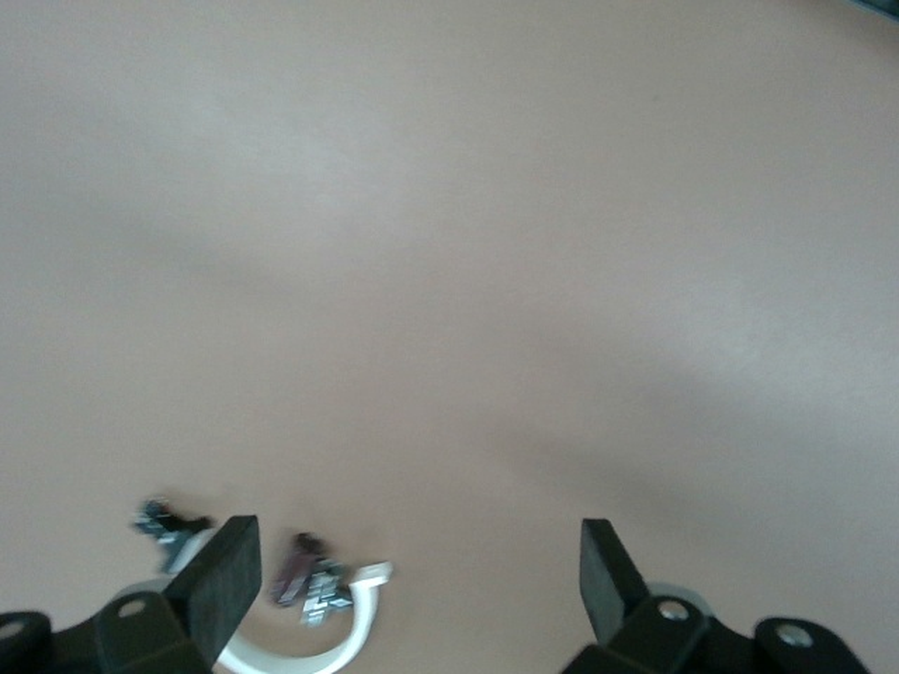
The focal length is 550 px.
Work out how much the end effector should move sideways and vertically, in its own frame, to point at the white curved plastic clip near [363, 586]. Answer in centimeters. It's 7.0 centimeters to the left and 17.8 centimeters down in the gripper's frame.
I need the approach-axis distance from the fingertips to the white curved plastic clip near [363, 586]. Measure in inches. Around 11.7 inches forward.
